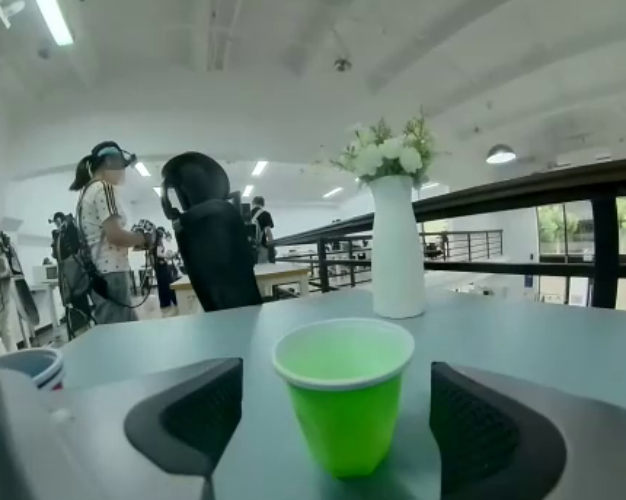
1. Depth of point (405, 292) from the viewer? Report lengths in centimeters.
34.4 centimeters
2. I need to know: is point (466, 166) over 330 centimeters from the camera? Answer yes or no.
yes
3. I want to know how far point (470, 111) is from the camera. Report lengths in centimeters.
321.2 centimeters
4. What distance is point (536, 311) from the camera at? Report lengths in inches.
9.8 inches
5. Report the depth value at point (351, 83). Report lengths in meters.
3.204 meters
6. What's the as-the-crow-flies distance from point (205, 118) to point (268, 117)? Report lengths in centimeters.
84.0 centimeters
